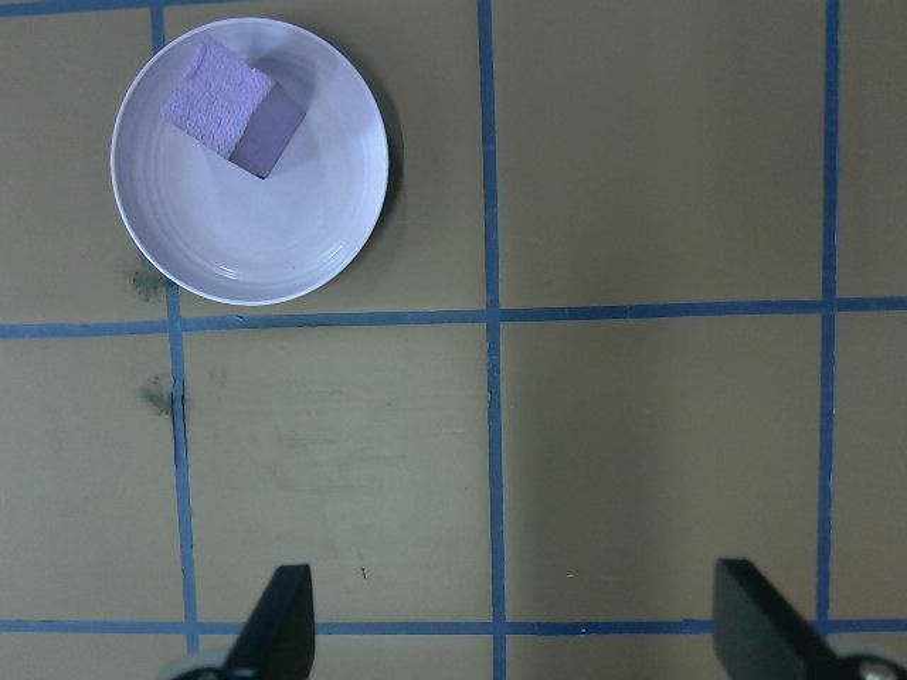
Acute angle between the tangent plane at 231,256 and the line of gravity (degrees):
76°
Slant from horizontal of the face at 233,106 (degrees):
2°
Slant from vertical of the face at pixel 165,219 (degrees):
62°
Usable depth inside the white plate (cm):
2 cm
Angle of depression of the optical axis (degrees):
84°
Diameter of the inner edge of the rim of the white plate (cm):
19 cm
